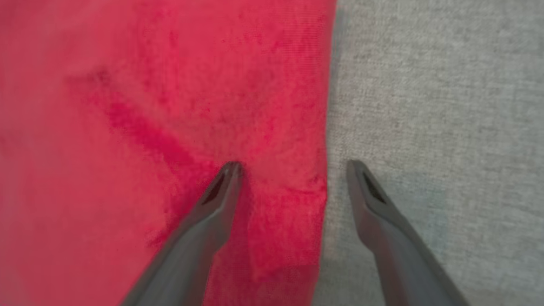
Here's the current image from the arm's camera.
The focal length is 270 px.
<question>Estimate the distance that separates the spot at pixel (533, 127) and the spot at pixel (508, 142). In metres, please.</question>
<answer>0.009 metres.</answer>
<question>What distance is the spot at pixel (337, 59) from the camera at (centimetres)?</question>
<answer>10.1 centimetres.</answer>
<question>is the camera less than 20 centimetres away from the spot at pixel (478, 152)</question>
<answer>Yes.</answer>
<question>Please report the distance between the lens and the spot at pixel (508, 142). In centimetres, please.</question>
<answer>8.3 centimetres.</answer>
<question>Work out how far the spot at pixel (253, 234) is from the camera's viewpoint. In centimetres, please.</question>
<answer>10.6 centimetres.</answer>
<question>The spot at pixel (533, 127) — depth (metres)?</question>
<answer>0.081 metres.</answer>
